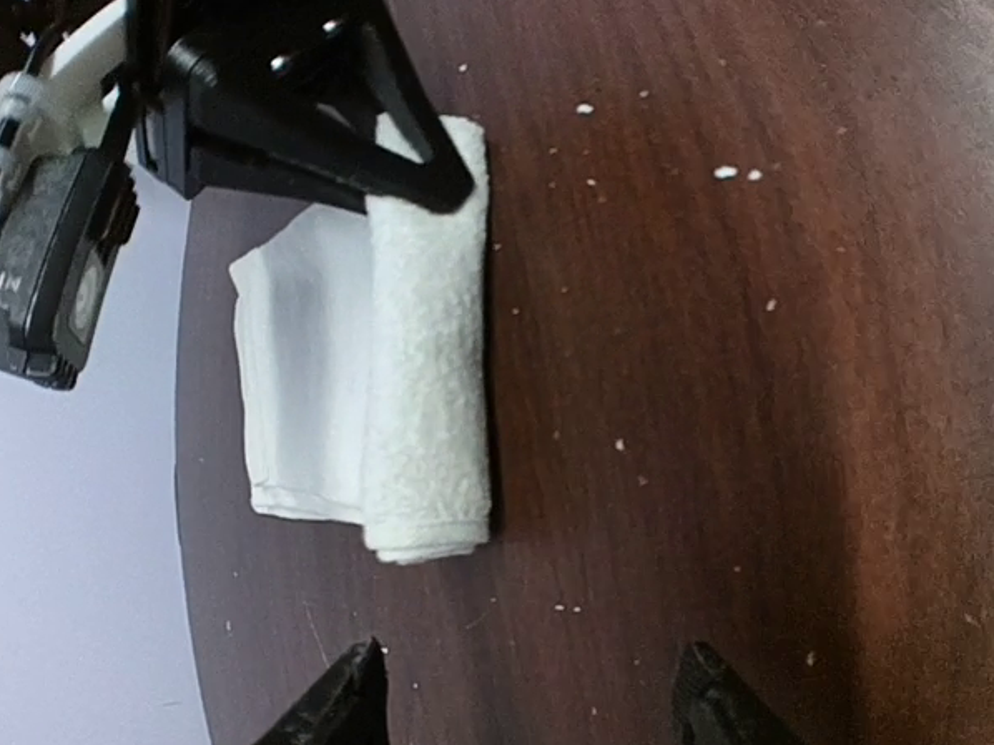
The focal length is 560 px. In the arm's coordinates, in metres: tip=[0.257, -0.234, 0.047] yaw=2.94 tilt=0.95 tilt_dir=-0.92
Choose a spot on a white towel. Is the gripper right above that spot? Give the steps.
White towel: pixel (381, 463)
Where the gripper would land: (639, 633)
Offset right in the picture: about -0.052 m
Offset up in the picture: about 0.039 m
Picture right, in the arm's axes = (cos(yaw), sin(yaw)) = (cos(2.94), sin(2.94)) = (-0.980, 0.200)
Picture up, in the arm's axes = (-sin(yaw), cos(yaw)) = (-0.200, -0.980)
Move = offset right * picture right + offset up * picture up = -0.052 * (-0.980, 0.200) + 0.039 * (-0.200, -0.980) = (0.043, -0.049) m
Target = tip + move = (0.257, -0.234) + (0.043, -0.049) = (0.300, -0.283) m
Length of the move = sqrt(0.043^2 + (-0.049)^2) = 0.065 m
Lined up (within 0.02 m)? 0.065 >= 0.02, so no
